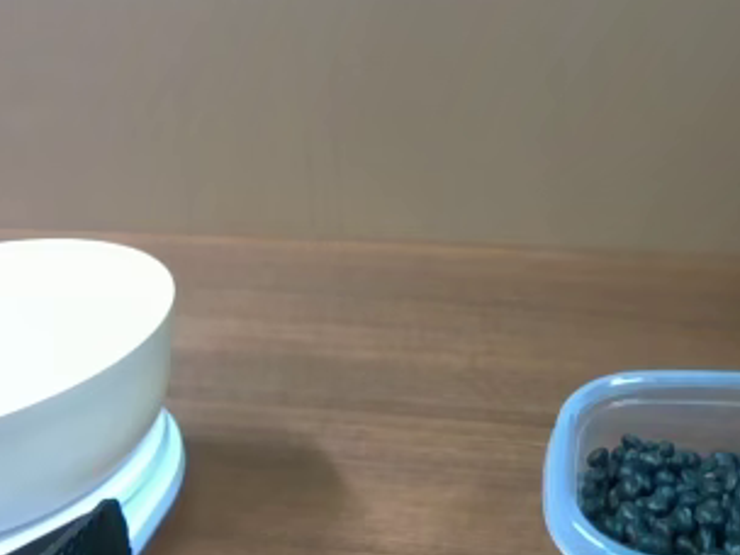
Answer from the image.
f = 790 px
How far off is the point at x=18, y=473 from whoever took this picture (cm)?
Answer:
30.5 centimetres
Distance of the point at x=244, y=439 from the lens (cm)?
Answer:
43.6 centimetres
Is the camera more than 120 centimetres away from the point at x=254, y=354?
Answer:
no
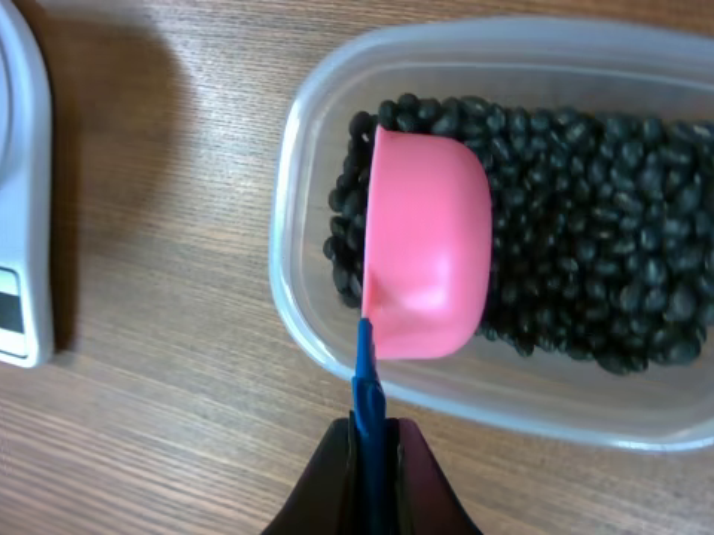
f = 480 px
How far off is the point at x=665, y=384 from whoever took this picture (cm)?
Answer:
15.3 centimetres
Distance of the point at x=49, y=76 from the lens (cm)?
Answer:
27.8 centimetres
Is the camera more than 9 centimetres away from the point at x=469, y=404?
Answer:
yes
